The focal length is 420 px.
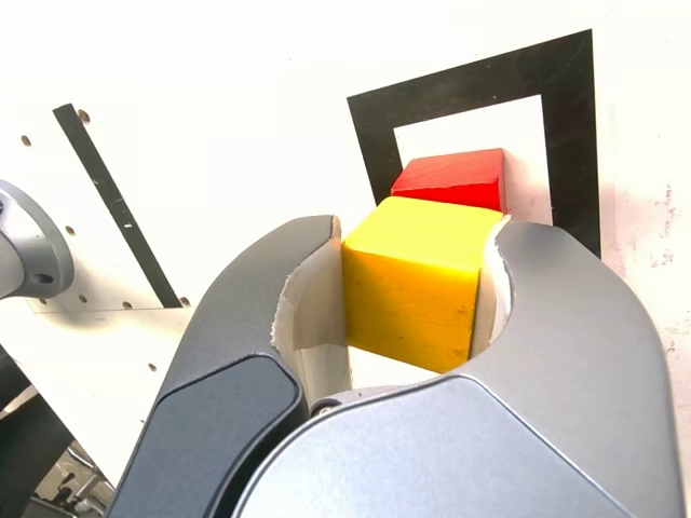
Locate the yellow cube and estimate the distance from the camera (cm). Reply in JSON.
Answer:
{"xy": [412, 278], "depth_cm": 10.5}

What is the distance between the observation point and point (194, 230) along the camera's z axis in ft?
0.880

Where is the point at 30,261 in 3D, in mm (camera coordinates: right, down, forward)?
(-238, 2, 318)

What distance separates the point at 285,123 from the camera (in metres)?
0.210

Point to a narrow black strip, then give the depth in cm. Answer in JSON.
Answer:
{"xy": [117, 215], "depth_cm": 28.7}

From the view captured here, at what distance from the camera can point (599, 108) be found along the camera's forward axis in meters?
0.160

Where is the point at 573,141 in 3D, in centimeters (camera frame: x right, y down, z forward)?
(9.4, -4.8, 16.9)

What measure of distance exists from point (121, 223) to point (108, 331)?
128 millimetres

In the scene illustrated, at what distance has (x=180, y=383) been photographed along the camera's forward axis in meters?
0.071

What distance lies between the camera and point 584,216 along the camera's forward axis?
0.182 meters

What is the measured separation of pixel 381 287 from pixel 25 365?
51.5cm

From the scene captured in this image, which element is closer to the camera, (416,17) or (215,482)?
(215,482)

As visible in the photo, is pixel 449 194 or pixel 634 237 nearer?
pixel 449 194

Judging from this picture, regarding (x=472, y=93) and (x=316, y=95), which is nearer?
(x=472, y=93)

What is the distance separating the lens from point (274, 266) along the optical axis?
0.094 m

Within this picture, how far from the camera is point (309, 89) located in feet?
0.646

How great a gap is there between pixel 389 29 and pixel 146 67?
0.133 m

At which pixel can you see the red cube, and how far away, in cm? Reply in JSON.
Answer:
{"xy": [456, 179], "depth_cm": 15.8}

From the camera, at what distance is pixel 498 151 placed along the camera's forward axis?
17.7 cm

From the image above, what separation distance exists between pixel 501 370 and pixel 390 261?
0.155 feet
